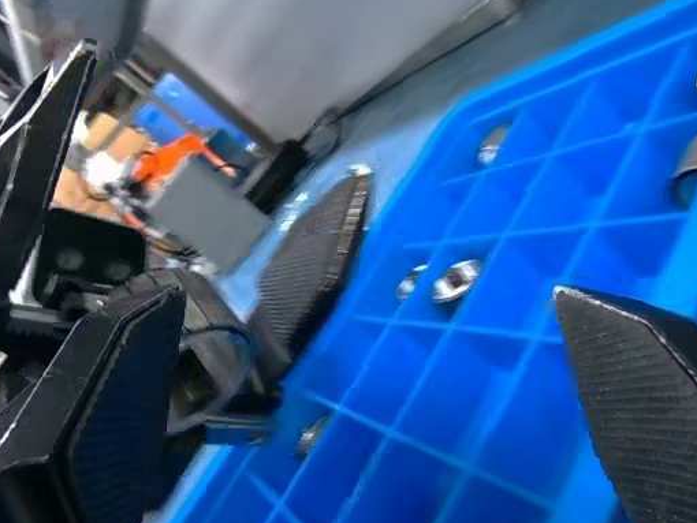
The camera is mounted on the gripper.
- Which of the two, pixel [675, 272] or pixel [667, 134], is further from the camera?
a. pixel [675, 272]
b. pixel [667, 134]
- b.
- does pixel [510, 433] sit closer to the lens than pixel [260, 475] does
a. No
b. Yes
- b.
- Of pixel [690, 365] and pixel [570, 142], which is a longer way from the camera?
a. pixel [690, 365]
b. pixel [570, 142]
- b.
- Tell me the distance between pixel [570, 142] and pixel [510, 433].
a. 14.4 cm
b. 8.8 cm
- a.
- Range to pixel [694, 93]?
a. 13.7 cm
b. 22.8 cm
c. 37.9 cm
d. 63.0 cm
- b.
